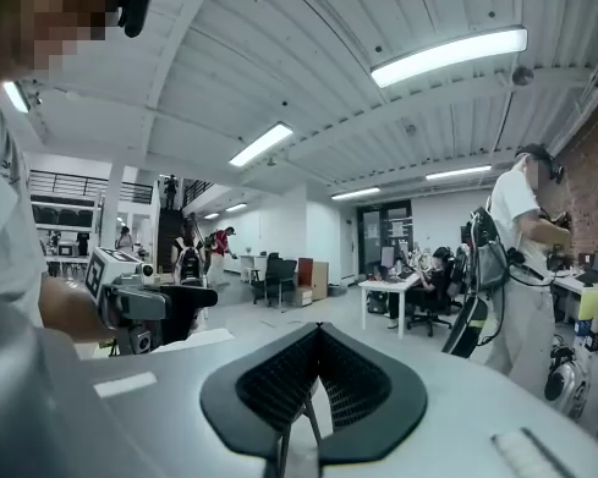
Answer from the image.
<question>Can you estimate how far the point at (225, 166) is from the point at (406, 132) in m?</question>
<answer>3.43m</answer>
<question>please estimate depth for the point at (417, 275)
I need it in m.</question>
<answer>2.48m</answer>
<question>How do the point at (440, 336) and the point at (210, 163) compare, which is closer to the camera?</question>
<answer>The point at (440, 336)</answer>
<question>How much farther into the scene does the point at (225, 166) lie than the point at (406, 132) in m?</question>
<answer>1.45m</answer>
